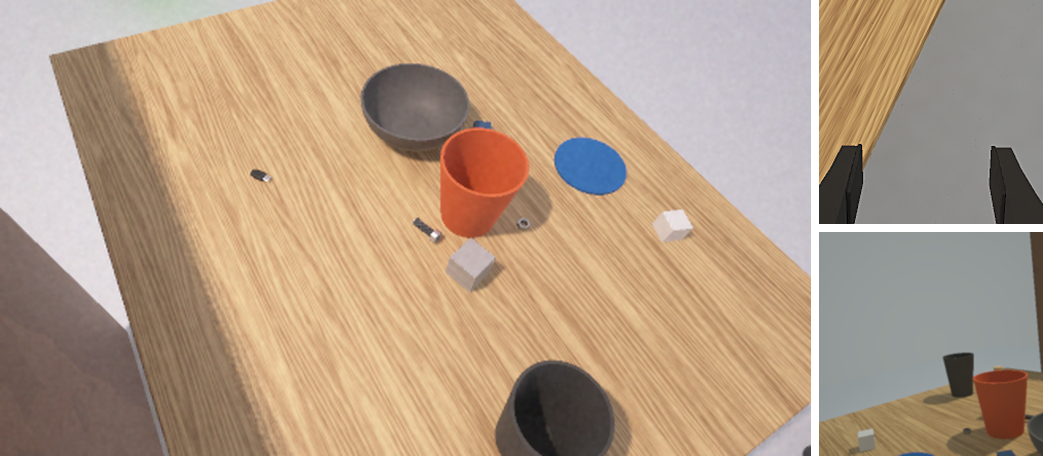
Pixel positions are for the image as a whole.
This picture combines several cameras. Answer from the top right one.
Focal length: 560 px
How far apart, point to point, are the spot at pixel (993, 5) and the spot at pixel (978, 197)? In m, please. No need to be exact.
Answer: about 0.44 m
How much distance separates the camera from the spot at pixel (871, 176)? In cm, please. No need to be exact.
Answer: about 120 cm
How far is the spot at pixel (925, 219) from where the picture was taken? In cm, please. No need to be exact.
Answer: about 119 cm
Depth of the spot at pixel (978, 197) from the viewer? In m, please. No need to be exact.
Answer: about 1.22 m
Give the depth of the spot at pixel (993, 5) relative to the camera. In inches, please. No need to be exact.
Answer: about 51 in
